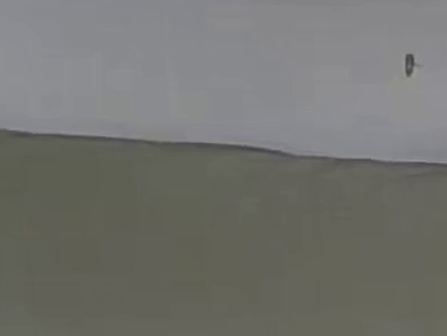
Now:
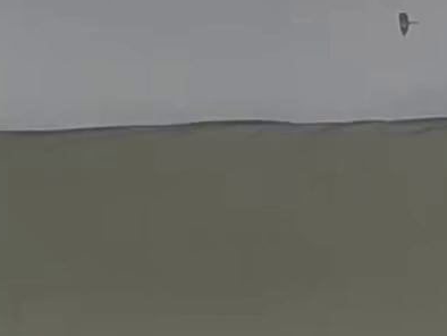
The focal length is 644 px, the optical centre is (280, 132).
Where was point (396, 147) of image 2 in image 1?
[392, 189]
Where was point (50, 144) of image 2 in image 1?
[38, 147]
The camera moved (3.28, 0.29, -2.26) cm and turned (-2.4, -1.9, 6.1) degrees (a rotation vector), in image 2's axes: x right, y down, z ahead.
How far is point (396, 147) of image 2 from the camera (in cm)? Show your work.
Same point in image 1: (392, 189)
Lens distortion: small
With the camera's turn undone = (392, 189) rotated by (2.4, 1.9, -6.1) degrees = (418, 149)
Parallax in x = 418 - 396 = 22 px
Pixels from centre = 418 - 280 = 138 px
Depth = (focal length × move right - pixels from centre × move ahead) / parallax = (644 × 3.28 - 138 × (-2.26)) / 22 = (2112.32 - (-311.88)) / 22 = 2424.2 / 22 = 110.2 cm
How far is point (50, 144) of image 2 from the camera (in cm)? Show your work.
Same point in image 1: (38, 147)
Lens distortion: too large to triangulate
Depth ≈ 122.1 cm
